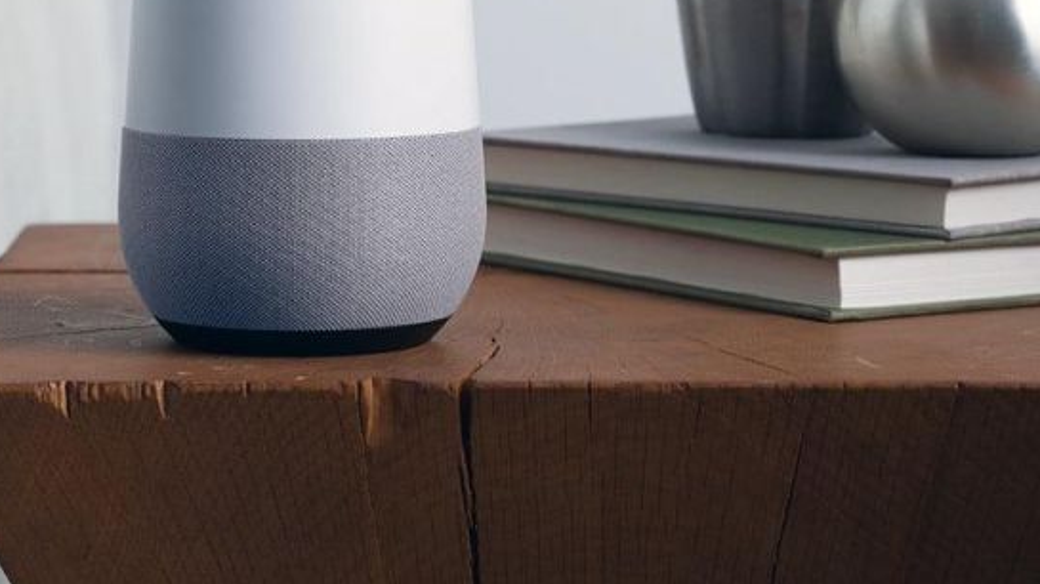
| the fabric mesh covering near (x=304, y=229) length | 3.7 inches |
| camera depth of the fabric mesh covering near (x=304, y=229) | 34.4 inches |
| the hardcover book near (x=848, y=258) camera depth | 36.2 inches |
